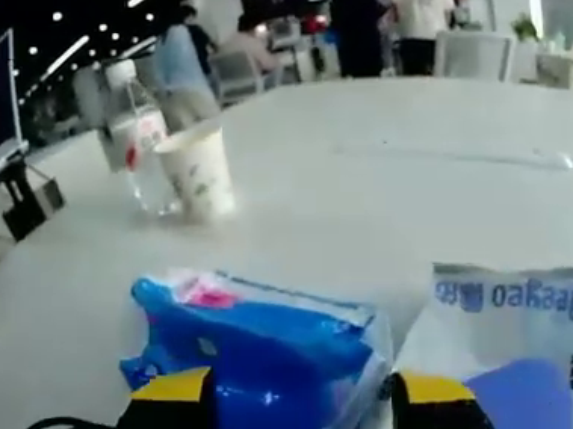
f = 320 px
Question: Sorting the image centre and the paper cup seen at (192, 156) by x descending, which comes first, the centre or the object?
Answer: the centre

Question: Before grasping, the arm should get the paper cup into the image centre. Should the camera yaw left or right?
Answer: left

